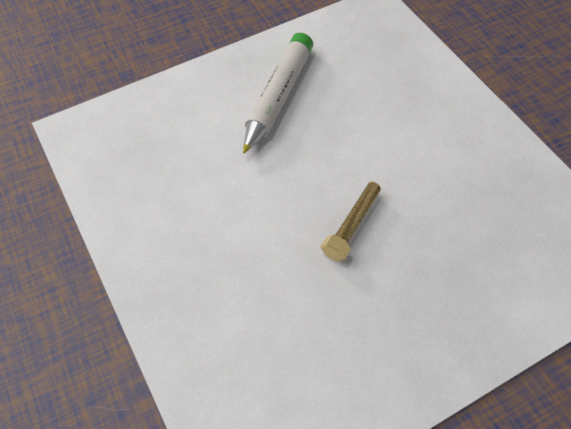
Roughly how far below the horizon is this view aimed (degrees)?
58

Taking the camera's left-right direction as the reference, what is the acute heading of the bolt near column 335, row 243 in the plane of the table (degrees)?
59

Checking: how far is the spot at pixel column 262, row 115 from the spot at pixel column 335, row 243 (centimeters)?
9.1

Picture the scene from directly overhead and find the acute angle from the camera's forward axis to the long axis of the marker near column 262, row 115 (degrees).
23

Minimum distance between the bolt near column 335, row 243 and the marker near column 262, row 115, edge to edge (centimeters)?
6.5

